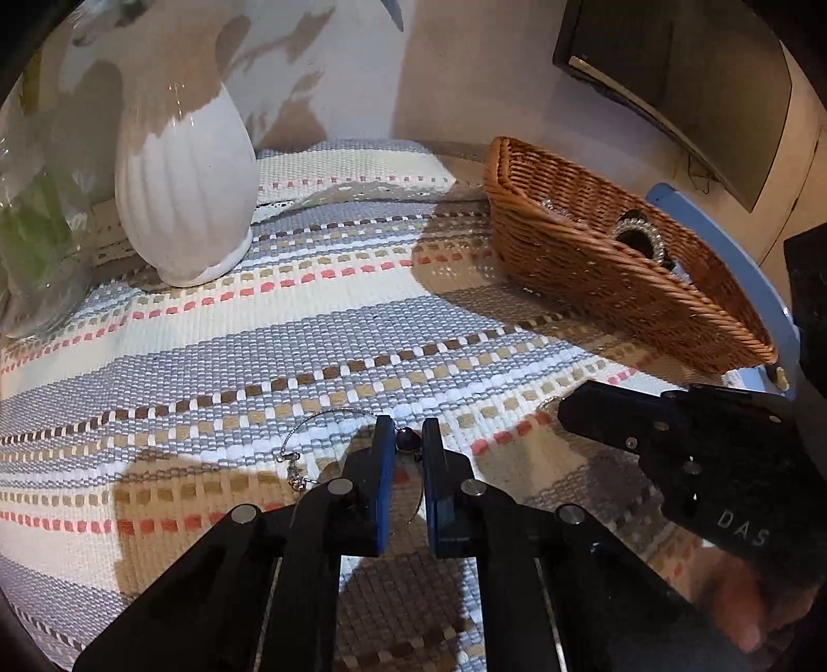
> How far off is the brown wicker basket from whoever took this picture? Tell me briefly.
The distance between the lens and the brown wicker basket is 131mm.
